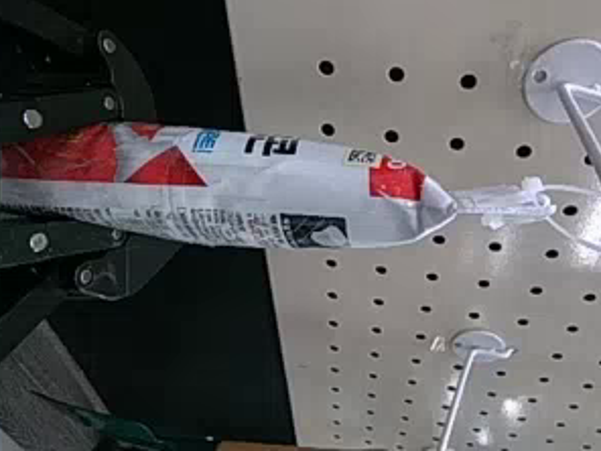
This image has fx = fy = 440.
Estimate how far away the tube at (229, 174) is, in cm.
10.3
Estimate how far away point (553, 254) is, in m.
0.226
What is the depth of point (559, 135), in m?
0.185
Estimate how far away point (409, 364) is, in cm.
31.0
